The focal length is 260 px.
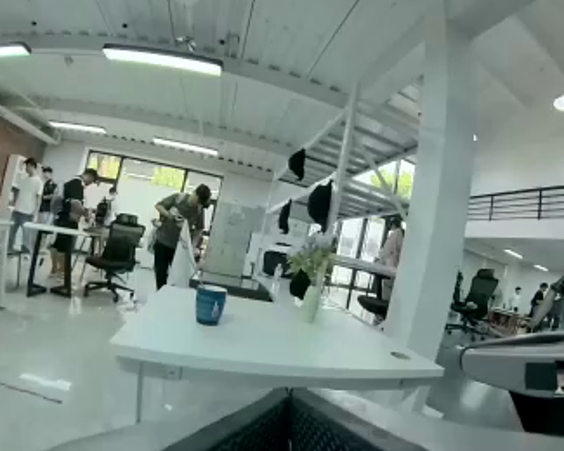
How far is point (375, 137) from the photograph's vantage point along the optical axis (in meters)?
1.865

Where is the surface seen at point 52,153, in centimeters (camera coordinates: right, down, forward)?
(-517.9, -180.6, 493.5)

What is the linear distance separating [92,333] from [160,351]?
225.8 cm

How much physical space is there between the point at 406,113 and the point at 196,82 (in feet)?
9.581

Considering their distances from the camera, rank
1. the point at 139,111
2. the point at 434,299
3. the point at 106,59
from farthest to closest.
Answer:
the point at 139,111, the point at 106,59, the point at 434,299

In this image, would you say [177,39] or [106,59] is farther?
[106,59]

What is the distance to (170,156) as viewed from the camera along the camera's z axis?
17.412 feet

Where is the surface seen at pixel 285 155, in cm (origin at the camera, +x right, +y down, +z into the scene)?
(6.6, -139.3, 519.0)

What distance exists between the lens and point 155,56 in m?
2.330

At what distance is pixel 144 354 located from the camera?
425 mm

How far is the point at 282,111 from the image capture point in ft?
13.154

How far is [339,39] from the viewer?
2315 mm

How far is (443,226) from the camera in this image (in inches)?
52.00

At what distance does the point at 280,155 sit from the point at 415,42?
3.469 m

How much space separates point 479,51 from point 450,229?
199.7 centimetres

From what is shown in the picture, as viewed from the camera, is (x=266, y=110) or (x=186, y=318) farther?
(x=266, y=110)

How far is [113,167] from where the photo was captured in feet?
16.499

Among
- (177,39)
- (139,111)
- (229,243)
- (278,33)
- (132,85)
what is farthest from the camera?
(229,243)

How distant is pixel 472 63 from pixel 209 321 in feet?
7.405

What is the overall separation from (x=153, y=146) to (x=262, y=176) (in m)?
2.400

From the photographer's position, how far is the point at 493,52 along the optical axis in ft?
6.134

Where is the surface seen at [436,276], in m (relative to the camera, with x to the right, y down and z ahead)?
(0.846, 0.262, 1.294)
